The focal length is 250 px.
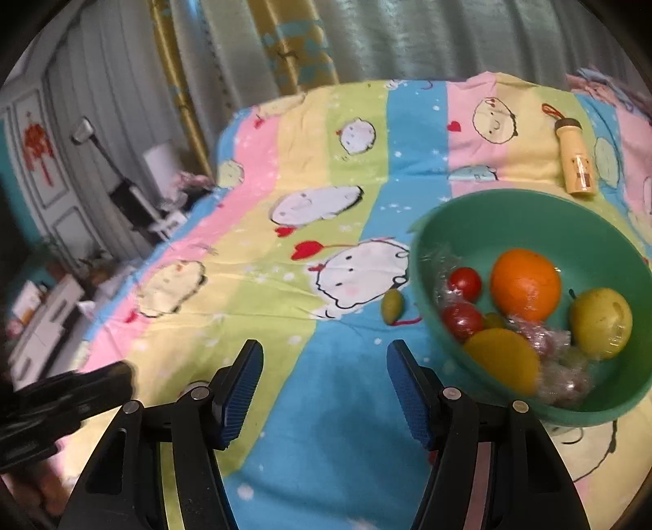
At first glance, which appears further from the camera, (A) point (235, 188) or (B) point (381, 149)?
(A) point (235, 188)

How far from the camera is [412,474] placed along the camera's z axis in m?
0.108

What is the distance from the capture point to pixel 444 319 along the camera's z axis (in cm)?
16.4

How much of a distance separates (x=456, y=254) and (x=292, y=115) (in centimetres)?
48.3

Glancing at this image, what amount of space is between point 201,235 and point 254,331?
12.22 inches

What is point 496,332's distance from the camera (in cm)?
11.9

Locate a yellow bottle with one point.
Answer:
(577, 163)

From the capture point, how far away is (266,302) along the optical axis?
0.858 ft

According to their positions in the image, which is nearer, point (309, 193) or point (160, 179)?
point (309, 193)

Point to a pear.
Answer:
(601, 322)

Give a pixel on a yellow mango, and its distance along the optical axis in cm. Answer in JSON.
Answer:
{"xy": [503, 359], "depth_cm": 10.4}

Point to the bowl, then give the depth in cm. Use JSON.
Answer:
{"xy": [522, 212], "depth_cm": 17.2}

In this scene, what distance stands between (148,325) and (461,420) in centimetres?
36.7

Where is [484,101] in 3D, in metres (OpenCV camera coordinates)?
(0.290, -0.320, 0.298)

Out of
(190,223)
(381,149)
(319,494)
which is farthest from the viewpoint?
(190,223)

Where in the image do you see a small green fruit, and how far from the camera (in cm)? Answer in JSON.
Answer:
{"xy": [392, 306], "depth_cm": 19.9}

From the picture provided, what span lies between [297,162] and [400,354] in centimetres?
50.7

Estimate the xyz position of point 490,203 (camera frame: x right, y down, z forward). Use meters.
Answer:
(0.147, -0.067, 0.180)

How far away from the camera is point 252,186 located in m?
0.557

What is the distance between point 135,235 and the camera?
145.5 centimetres

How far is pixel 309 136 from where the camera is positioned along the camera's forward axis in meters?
0.474

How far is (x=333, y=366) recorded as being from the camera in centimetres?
18.5
